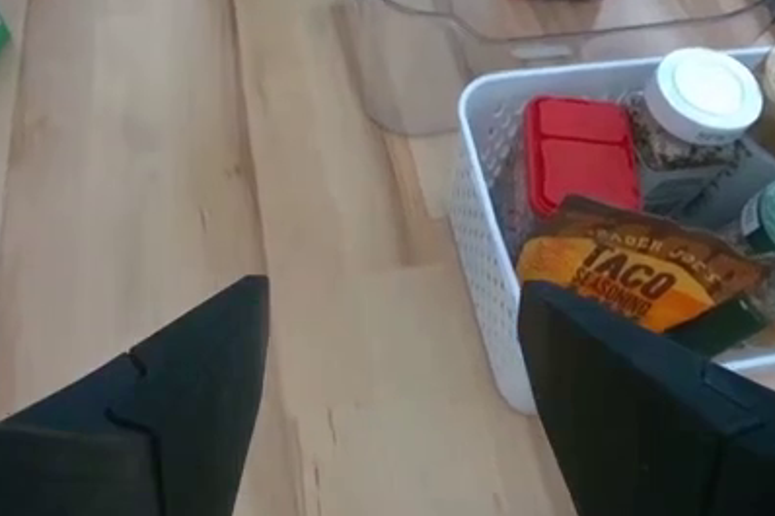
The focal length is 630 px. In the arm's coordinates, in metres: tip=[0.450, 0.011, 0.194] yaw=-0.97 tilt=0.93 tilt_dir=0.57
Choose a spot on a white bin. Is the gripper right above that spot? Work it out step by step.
White bin: at (497, 259)
Spot straight below the gripper: (356, 481)
Gap right in the picture ≈ 0.056 m
Gap up in the picture ≈ 0.075 m
Picture right, in the arm's axes = (cos(yaw), sin(yaw)) = (cos(-0.97), sin(-0.97)) = (0.565, -0.825)
Picture up, in the arm's axes = (-sin(yaw), cos(yaw)) = (0.825, 0.565)
Move = gap right · picture right + gap up · picture up = 0.056 · (0.565, -0.825) + 0.075 · (0.825, 0.565) = (0.094, -0.004) m
Goal = tip + move = (0.450, 0.011) + (0.094, -0.004) = (0.544, 0.007) m
Length of the move = √(0.094² + (-0.004)²) = 0.094 m
Lined up (within 0.02 m)? 0.094 ≥ 0.02, so no
